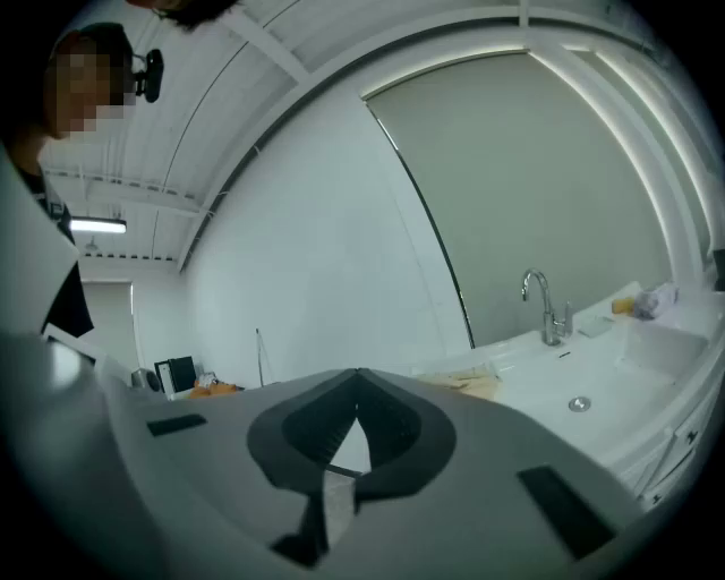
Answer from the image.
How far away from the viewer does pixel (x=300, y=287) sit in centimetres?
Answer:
Approx. 90.0 cm.
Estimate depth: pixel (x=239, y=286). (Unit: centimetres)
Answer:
Approx. 124.7 cm.
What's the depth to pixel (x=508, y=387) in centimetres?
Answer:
Approx. 34.6 cm.
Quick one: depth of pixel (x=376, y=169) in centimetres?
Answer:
Approx. 70.8 cm.
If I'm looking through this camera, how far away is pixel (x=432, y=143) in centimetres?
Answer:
Approx. 74.2 cm.
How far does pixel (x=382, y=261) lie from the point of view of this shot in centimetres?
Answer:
Approx. 69.1 cm.
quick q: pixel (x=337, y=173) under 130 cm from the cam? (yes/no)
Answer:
Yes.
